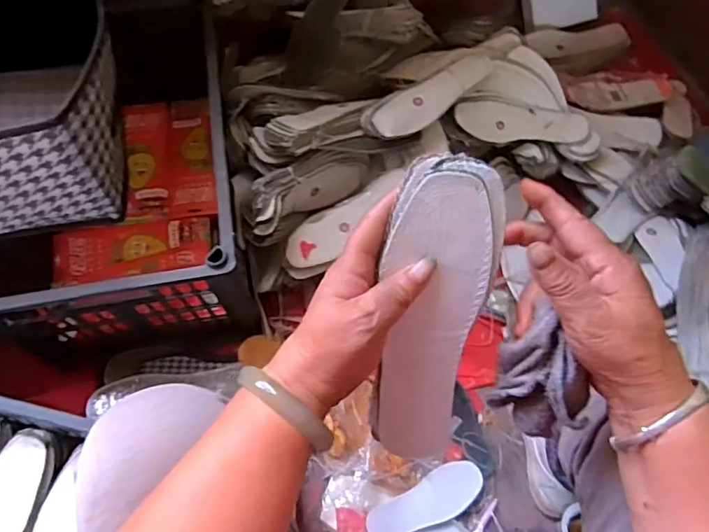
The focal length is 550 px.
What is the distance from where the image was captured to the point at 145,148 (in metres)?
0.962

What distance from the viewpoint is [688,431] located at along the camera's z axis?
0.307 m

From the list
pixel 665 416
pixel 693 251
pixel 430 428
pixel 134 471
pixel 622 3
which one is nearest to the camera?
pixel 665 416

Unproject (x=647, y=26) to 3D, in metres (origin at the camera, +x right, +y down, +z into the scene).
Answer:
(0.638, -0.523, 1.190)

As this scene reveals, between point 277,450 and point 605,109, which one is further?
point 605,109

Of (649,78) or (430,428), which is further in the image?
(649,78)

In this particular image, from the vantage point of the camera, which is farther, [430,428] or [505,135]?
[505,135]

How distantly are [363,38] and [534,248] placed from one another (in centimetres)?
76.6

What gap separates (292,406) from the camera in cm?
32.5

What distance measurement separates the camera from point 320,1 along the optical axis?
0.927m

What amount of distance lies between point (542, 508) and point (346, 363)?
606 mm

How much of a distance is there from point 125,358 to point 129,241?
0.184 meters

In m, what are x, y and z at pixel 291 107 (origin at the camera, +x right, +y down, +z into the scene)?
(-0.101, -0.255, 0.879)

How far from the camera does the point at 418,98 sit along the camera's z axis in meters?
0.858

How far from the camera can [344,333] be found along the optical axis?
31.5 cm

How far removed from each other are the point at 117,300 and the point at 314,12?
0.580 meters

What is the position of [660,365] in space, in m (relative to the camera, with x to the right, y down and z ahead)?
(0.172, 0.056, 0.307)

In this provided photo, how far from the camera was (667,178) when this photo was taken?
0.813 metres

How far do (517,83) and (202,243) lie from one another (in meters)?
0.596

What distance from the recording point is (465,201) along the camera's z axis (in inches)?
12.79

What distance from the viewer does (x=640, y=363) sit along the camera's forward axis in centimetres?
30.5

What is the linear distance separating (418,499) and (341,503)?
111 mm

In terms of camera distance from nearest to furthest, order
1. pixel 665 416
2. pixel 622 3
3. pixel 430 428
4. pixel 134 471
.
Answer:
pixel 665 416 < pixel 134 471 < pixel 430 428 < pixel 622 3
